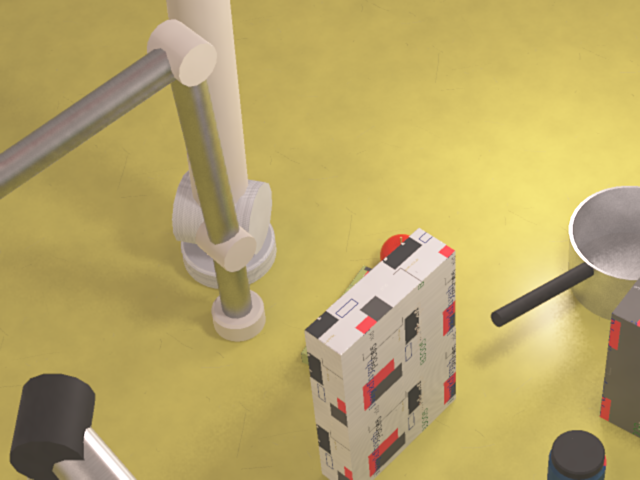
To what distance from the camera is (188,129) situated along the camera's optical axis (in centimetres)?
181.4

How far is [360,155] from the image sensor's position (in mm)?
2329

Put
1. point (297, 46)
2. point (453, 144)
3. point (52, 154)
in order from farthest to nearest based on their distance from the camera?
point (297, 46), point (453, 144), point (52, 154)

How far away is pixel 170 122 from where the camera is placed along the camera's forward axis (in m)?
2.405

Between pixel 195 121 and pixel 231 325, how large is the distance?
0.383 meters

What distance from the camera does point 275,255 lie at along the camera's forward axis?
2.199 m

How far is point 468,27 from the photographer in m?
2.504

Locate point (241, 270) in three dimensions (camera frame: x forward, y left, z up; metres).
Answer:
(2.026, 0.104, -0.040)

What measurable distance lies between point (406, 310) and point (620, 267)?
0.488 meters

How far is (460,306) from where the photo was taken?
212.3cm

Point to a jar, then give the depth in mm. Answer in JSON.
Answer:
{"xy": [577, 457], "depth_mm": 1792}

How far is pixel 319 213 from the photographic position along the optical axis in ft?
7.401

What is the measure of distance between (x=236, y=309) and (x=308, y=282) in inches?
5.49

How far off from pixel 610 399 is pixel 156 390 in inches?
23.62

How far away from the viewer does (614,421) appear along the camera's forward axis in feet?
6.467

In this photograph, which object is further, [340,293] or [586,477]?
[340,293]

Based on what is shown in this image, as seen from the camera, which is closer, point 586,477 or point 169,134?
point 586,477

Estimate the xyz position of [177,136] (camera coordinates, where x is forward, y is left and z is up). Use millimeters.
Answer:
(2383, 221, 161)
